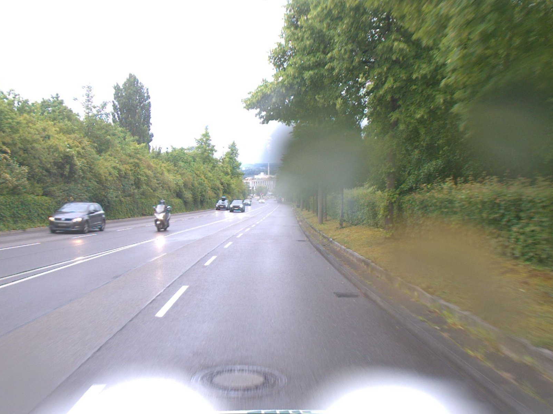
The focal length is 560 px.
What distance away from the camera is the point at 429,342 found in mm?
6307

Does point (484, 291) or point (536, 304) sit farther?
point (484, 291)

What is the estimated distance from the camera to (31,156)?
29114 millimetres

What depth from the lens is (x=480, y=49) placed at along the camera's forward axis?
5.56 metres

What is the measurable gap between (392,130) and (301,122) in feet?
9.27

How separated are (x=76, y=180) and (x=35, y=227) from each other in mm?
7425

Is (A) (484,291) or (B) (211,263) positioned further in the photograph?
(B) (211,263)

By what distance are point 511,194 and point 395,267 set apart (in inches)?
99.7

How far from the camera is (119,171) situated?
41613 millimetres

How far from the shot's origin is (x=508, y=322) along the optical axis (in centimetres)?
579

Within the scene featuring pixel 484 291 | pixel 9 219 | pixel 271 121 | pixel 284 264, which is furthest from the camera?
pixel 9 219

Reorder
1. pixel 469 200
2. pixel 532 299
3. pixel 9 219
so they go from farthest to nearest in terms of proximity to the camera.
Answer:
pixel 9 219 > pixel 469 200 > pixel 532 299

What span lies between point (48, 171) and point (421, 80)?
24660 mm

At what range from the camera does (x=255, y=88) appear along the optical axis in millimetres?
16174

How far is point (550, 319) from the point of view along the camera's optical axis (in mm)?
5566

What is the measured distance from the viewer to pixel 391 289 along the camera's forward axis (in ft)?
30.4

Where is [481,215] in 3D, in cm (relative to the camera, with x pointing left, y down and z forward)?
(-371, 14, 1019)

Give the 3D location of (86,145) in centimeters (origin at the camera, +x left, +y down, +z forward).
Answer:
(1356, -418, 3941)

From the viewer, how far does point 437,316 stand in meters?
7.07

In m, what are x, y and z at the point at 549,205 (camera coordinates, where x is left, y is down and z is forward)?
(-3.79, -0.02, 7.85)

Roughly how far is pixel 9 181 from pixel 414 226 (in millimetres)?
19633

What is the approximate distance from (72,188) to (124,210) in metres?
10.6

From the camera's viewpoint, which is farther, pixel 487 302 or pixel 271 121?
pixel 271 121
